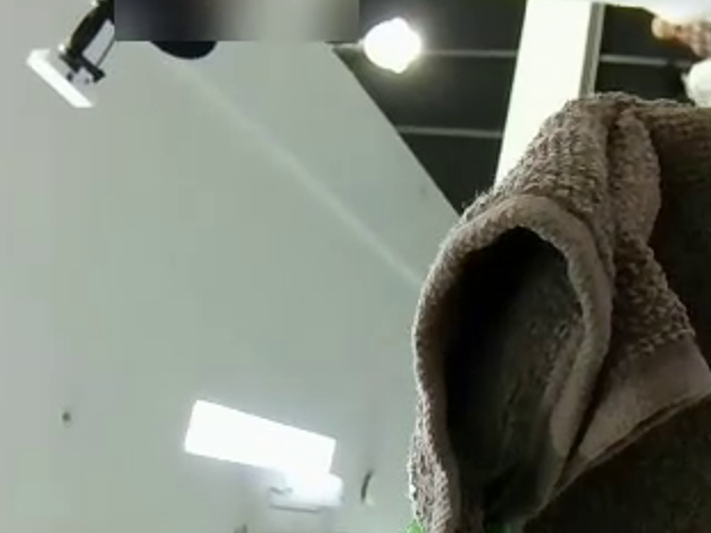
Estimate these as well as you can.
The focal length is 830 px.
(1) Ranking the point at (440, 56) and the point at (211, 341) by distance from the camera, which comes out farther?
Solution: The point at (440, 56)
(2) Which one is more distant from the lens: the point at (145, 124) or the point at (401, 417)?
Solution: The point at (401, 417)
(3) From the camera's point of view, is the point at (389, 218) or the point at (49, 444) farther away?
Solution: The point at (389, 218)
